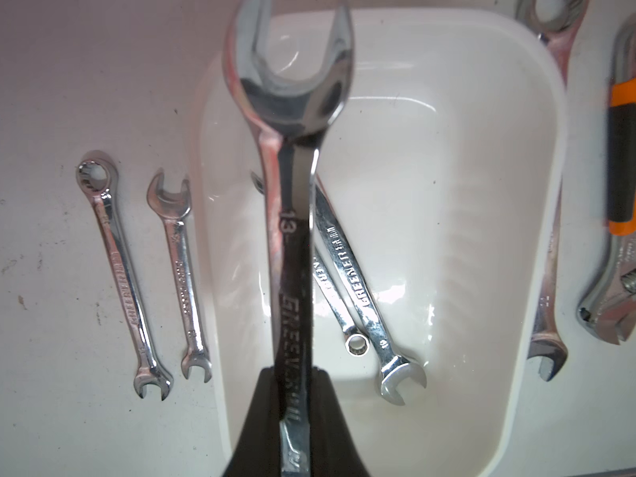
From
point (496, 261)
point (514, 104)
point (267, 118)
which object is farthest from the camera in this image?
point (496, 261)

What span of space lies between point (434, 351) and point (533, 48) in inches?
7.23

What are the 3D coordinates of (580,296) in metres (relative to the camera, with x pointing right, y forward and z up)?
(0.197, 0.219, -0.041)

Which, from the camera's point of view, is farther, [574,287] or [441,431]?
[574,287]

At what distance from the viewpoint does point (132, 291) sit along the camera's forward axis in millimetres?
185

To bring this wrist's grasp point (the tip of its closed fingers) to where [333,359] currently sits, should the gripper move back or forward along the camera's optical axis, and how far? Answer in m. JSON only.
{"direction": "forward", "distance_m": 0.119}

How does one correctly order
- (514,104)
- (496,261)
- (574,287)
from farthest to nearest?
(574,287) > (496,261) > (514,104)

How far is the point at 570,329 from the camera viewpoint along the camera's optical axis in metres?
0.225

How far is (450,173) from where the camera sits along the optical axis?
18.4 centimetres

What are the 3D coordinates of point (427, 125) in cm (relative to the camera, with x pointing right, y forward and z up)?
(7.0, 17.7, 6.8)

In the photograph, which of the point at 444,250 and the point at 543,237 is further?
the point at 444,250

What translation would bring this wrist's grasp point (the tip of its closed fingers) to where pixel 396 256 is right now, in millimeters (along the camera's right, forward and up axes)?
(63, 102, 37)

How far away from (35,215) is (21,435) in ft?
0.613

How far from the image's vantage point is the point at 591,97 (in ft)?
0.600

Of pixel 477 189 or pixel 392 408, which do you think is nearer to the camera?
pixel 477 189

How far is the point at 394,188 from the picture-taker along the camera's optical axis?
186 mm

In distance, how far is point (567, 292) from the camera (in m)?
0.217

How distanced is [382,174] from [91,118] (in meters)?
0.192

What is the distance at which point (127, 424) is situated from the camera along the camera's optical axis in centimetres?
21.5

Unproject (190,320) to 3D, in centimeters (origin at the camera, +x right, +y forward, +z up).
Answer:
(-9.8, 19.6, -5.8)

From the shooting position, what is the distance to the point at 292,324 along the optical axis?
80mm

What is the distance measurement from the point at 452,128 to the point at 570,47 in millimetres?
78

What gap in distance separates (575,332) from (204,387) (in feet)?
0.974

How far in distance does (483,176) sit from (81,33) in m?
0.252

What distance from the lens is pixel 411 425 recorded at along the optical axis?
0.204 m

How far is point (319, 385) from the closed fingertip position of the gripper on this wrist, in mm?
16

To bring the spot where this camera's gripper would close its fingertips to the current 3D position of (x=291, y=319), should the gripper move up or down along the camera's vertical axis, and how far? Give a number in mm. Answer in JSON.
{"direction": "up", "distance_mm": 27}
